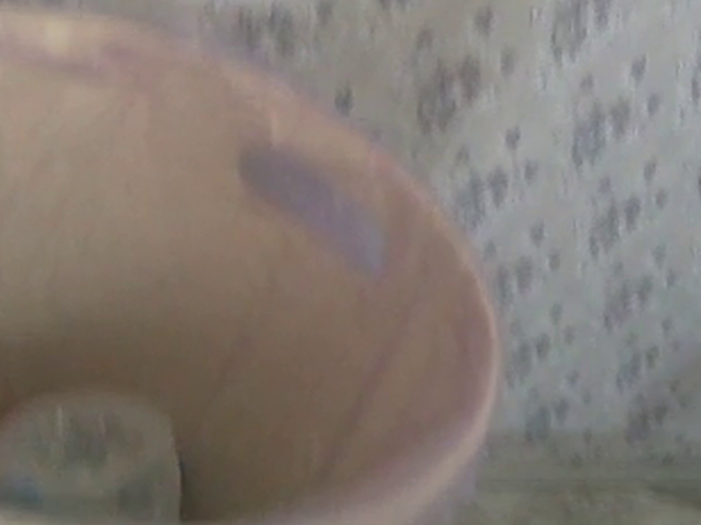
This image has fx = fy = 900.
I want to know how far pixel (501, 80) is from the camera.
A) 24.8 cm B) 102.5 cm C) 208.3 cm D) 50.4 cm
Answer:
D
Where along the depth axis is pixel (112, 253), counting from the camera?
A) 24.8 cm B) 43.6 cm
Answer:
B
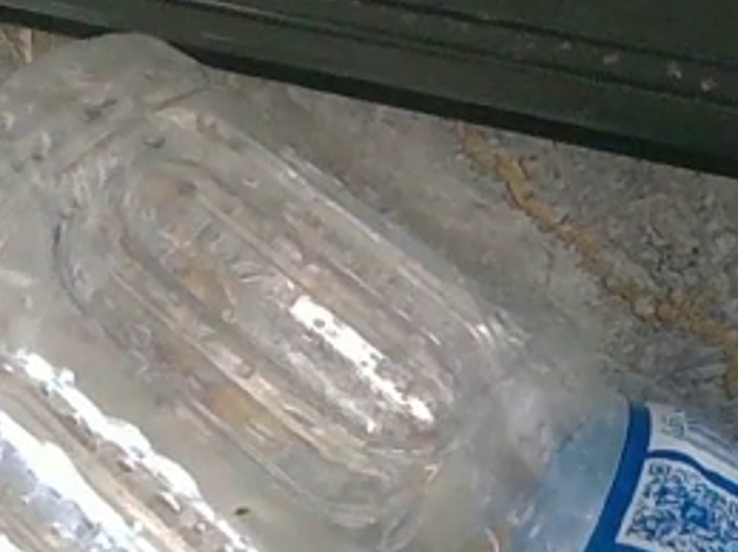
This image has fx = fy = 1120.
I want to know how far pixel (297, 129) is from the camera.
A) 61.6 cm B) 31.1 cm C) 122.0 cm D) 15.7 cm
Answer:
D
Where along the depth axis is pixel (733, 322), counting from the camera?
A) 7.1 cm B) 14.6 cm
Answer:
B
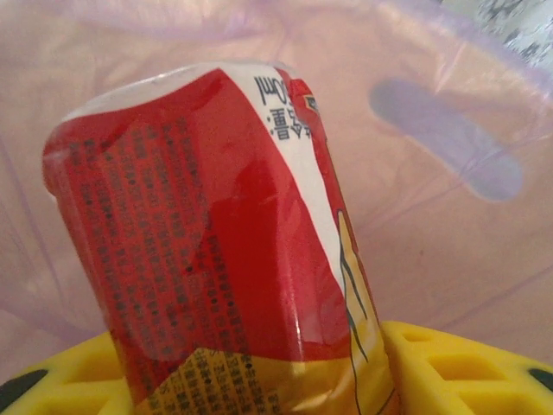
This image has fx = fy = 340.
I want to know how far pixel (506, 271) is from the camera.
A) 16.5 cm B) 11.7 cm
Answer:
A
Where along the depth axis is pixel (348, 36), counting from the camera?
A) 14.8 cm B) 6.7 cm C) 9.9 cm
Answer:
A
